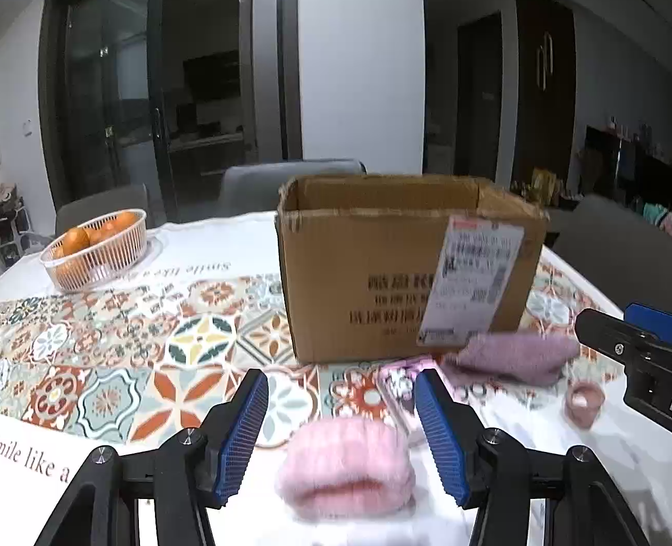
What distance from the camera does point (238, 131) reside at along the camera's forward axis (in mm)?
3094

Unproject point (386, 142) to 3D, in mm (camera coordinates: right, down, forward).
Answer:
(238, -626, 1415)

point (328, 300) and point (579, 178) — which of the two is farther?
point (579, 178)

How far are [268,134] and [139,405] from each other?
1.501 m

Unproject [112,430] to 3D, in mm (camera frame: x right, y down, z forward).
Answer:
(-211, 142, 215)

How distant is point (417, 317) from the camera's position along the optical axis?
27.1cm

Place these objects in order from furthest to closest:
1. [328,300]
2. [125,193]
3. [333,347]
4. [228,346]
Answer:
[125,193] > [228,346] > [333,347] > [328,300]

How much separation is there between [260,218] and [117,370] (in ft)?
1.535

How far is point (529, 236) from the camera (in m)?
0.235

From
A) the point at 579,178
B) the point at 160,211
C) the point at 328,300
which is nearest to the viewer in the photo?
the point at 328,300

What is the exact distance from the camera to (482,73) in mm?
2419

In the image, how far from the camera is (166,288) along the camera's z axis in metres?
0.441

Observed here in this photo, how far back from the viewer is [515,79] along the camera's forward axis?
75.50 inches

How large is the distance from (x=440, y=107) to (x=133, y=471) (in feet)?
13.187

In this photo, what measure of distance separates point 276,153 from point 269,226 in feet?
3.371

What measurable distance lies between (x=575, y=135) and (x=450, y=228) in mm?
3011

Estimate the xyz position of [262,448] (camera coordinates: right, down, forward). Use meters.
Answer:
(-0.059, 0.136, 0.217)

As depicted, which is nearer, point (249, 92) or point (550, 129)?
point (249, 92)

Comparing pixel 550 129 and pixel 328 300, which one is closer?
pixel 328 300

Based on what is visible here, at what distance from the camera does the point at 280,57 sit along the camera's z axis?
1228mm

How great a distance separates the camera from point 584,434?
0.633 ft

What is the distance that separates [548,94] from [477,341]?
109.73 inches

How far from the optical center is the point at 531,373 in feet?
0.784
